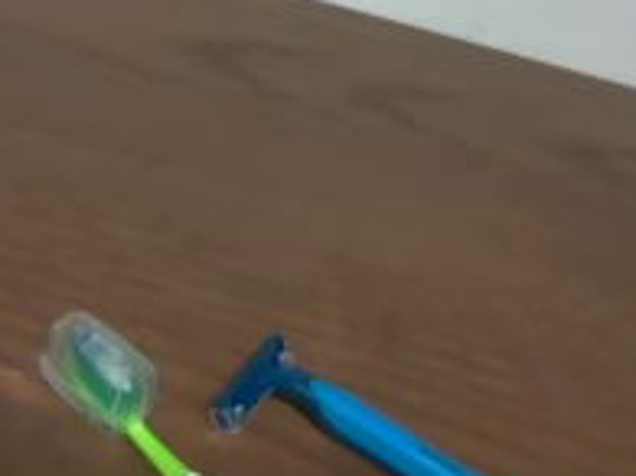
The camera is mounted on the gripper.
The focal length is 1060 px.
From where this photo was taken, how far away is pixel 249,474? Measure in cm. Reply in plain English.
About 32.1 cm.
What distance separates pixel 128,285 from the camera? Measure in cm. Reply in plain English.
Pixel 128,285 sits about 37.4 cm away.
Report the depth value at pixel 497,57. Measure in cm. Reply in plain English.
61.8 cm or so.
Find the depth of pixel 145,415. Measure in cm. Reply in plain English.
About 32.2 cm from the camera.
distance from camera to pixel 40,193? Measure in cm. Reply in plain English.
That's 40.3 cm.
